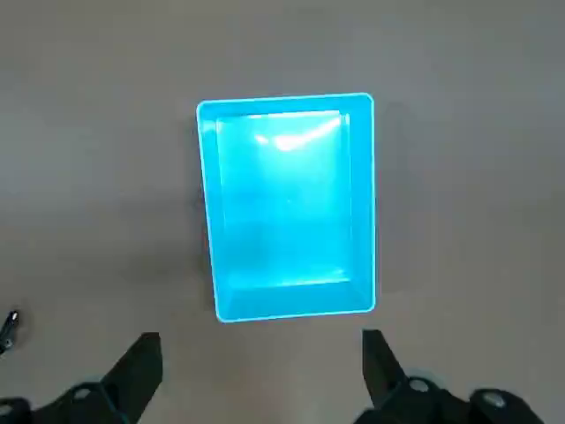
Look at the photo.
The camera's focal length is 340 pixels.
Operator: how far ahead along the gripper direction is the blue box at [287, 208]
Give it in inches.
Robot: I'd say 16.9 in.
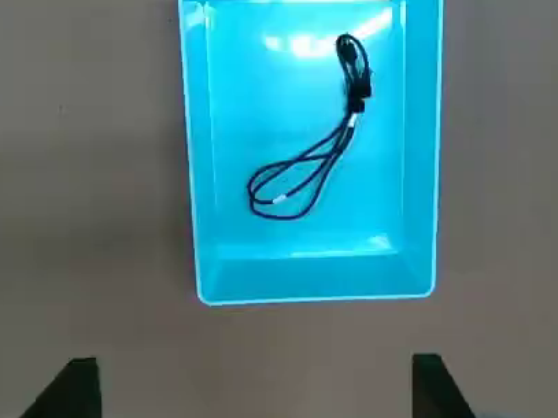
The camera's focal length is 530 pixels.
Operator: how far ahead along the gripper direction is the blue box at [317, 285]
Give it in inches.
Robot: I'd say 16.0 in.
